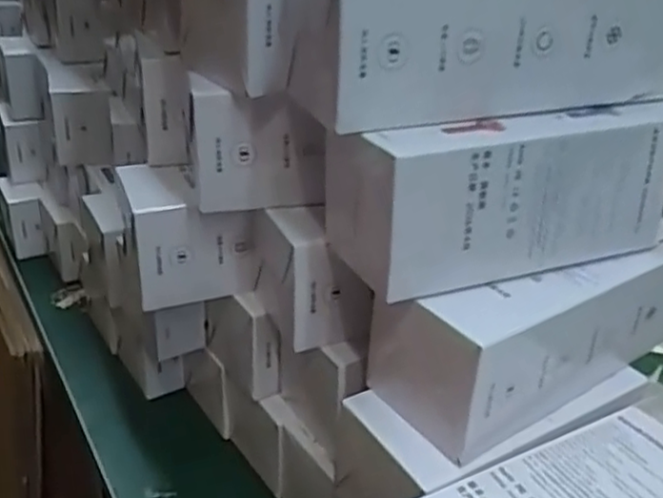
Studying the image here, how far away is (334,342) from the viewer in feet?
1.341

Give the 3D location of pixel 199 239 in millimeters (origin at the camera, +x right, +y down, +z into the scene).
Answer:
(-81, -6, 423)

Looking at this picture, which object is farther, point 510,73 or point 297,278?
point 297,278

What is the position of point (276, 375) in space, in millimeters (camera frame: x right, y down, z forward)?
(-37, 85, 468)

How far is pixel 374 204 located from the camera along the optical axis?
329 millimetres

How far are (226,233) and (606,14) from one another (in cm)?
23.9

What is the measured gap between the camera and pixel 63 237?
2.307 feet

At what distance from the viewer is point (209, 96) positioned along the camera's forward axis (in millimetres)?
367

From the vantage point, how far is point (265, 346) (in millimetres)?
454

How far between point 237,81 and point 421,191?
0.125 metres

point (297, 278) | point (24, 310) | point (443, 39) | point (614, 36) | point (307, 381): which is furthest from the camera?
point (24, 310)

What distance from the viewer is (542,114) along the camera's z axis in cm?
33.5

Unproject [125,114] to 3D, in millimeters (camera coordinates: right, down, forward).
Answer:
(-161, -105, 539)

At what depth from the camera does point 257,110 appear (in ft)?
1.221

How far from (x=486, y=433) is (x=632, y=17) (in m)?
0.210

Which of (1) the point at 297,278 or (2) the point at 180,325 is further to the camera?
(2) the point at 180,325

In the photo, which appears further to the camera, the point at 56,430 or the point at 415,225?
the point at 56,430

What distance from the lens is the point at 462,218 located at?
0.313 m

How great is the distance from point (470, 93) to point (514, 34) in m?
0.032

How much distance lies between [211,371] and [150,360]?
0.167ft

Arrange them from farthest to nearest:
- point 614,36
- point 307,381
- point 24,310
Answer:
point 24,310 → point 307,381 → point 614,36

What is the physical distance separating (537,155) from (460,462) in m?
0.148

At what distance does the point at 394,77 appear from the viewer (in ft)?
0.993
